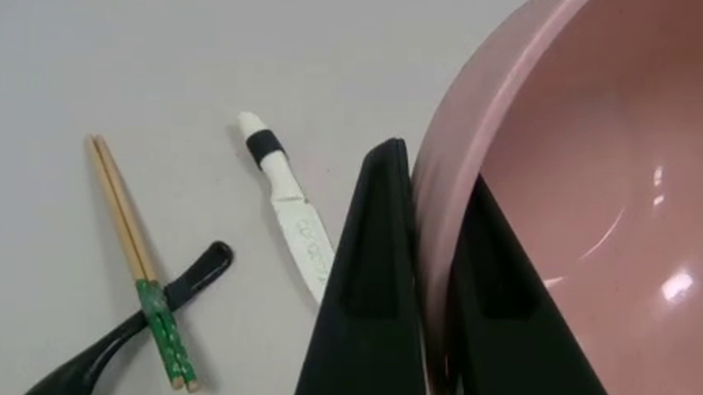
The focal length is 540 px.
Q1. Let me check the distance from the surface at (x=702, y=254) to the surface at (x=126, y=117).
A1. About 427 mm.

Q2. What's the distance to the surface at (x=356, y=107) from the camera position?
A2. Approximately 461 mm.

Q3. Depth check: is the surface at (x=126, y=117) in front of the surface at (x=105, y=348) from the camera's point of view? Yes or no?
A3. no

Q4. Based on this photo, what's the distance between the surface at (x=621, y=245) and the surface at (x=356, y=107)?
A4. Somewhere around 326 mm.

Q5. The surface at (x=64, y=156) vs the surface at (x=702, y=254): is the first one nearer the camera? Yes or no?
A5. no

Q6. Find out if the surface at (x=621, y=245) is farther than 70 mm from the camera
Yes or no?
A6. yes

